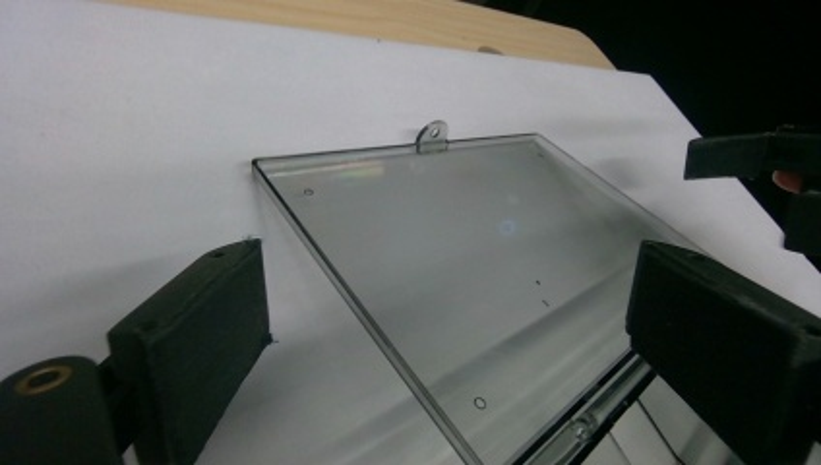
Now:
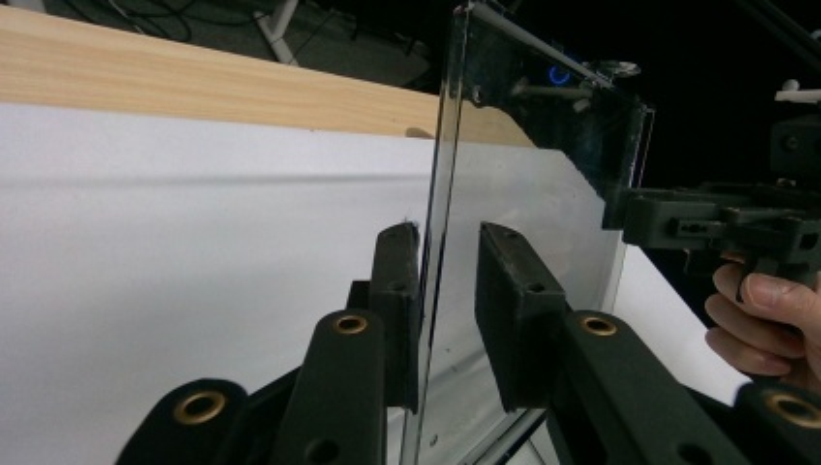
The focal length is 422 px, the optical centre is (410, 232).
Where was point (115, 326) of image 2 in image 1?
[178, 241]
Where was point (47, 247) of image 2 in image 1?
[103, 153]
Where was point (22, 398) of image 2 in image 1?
[88, 311]
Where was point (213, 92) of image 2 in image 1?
[269, 1]
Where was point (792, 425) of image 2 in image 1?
on the gripper
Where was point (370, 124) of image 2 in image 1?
[439, 41]
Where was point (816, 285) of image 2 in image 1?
out of view
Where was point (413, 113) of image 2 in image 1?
[484, 31]
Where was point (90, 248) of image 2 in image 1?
[147, 157]
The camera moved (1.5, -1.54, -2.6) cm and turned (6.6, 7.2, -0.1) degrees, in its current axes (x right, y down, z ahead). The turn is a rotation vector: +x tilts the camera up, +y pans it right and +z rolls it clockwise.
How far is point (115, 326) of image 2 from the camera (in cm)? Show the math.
In image 1: (178, 241)
Lens distortion: small
Corrected for the turn = (178, 241) rotated by (-6.6, -7.2, 0.1) degrees = (101, 292)
Disparity in y = 292 - 326 = -34 px
Pixels from centre = 292 - 232 = 60 px
Depth = (focal length * move down - pixels from centre * move ahead) / disparity = (422 * (-1.54) - 60 * (-2.6)) / (-34) = (-649.88 - (-156)) / (-34) = -493.88 / (-34) = 14.5 cm
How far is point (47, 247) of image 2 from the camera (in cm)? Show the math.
In image 1: (103, 153)
Lens distortion: small
Corrected for the turn = (103, 153) rotated by (-6.6, -7.2, 0.1) degrees = (19, 196)
Disparity in y = 196 - 247 = -51 px
Pixels from centre = 196 - 232 = -36 px
Depth = (focal length * move down - pixels from centre * move ahead) / disparity = (422 * (-1.54) - (-36) * (-2.6)) / (-51) = (-649.88 - 93.6) / (-51) = -743.48 / (-51) = 14.6 cm
